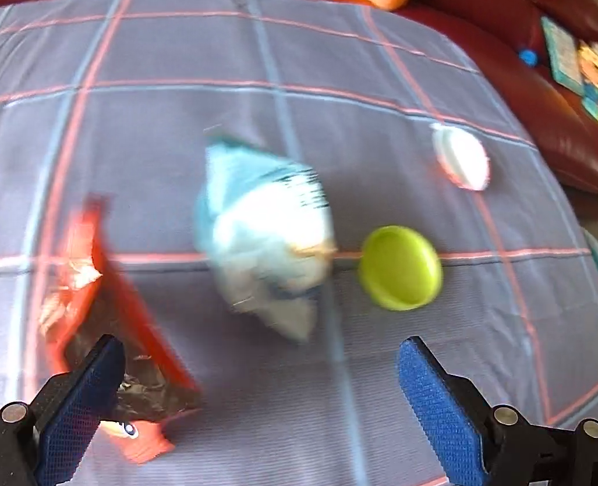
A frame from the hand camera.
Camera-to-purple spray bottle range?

Can't see any purple spray bottle.

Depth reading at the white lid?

29.7 cm.

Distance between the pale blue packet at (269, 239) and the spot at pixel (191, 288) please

4.9 cm.

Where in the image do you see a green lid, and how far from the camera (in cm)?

(400, 268), 22.9 cm

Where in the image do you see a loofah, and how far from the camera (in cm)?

No loofah in view.

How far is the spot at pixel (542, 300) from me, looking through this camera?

26.3 cm.

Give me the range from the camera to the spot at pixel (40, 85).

22.8 cm.

